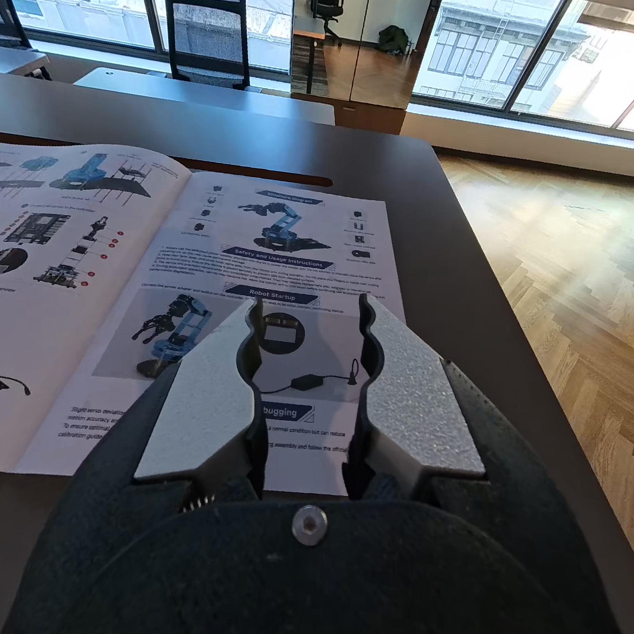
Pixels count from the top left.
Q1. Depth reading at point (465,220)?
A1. It's roughly 32.8 centimetres from the lens.

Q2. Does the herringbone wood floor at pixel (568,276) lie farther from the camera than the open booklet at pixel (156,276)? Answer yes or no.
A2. Yes

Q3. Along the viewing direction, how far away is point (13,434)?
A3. 14.0 centimetres.

